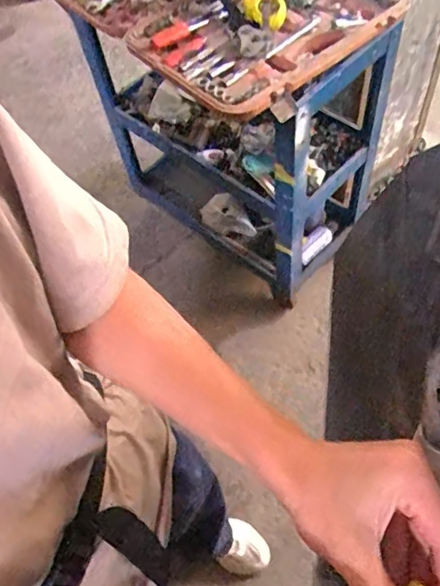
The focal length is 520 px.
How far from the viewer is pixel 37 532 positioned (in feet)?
1.22

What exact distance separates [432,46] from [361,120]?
384 mm

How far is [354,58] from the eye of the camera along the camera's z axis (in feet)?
3.06

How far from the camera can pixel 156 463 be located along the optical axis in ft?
1.85

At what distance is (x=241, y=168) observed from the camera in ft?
4.29

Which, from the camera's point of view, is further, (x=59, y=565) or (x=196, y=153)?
(x=196, y=153)

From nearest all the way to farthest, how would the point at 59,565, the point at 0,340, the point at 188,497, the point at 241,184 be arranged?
1. the point at 0,340
2. the point at 59,565
3. the point at 188,497
4. the point at 241,184

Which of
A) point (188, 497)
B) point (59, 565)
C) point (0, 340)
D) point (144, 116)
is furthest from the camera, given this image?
point (144, 116)

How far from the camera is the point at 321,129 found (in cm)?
135.5

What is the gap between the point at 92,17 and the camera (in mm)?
1137

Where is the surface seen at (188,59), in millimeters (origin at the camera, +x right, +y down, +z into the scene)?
(-58, -444, 1007)

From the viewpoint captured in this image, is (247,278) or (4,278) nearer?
(4,278)

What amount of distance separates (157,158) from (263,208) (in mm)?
532

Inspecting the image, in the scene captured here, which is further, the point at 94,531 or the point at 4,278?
the point at 94,531

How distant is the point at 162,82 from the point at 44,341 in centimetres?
127.4

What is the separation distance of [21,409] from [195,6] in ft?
3.33

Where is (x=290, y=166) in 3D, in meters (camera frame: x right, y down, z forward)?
(0.142, -0.254, 1.047)

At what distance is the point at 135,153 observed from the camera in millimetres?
1647

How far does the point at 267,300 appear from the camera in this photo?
1.66 meters

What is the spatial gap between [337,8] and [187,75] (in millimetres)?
334

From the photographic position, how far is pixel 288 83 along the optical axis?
903 millimetres

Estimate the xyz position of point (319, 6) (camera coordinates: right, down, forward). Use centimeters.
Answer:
(20.2, -57.7, 105.2)

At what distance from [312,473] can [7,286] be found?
21.7 cm
